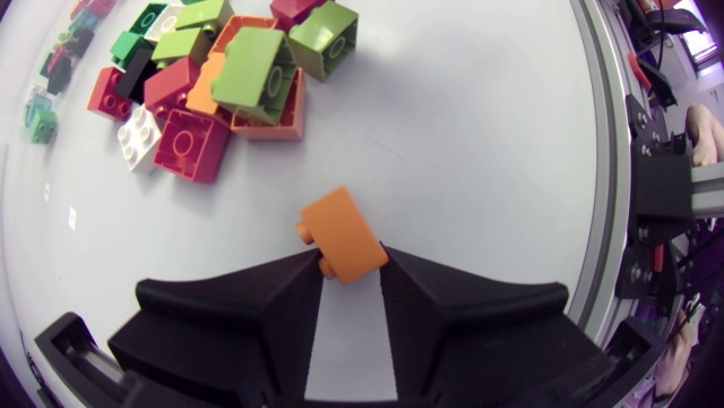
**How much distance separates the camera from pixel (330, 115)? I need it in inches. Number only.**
5.2

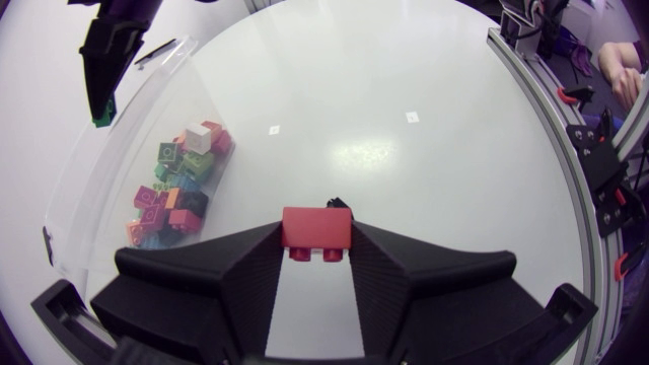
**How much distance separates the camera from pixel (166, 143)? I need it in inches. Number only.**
8.1

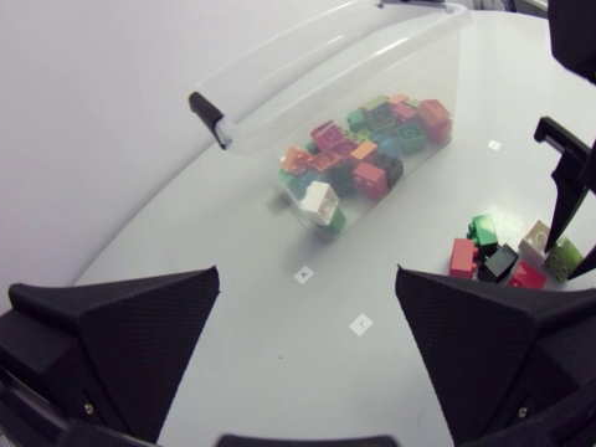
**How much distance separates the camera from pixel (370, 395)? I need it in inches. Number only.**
8.1

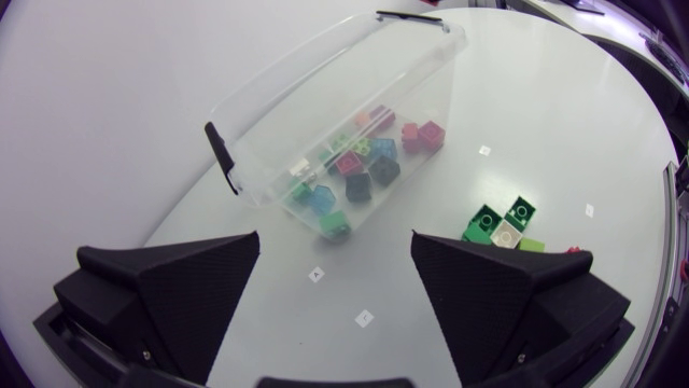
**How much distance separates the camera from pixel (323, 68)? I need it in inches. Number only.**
12.8

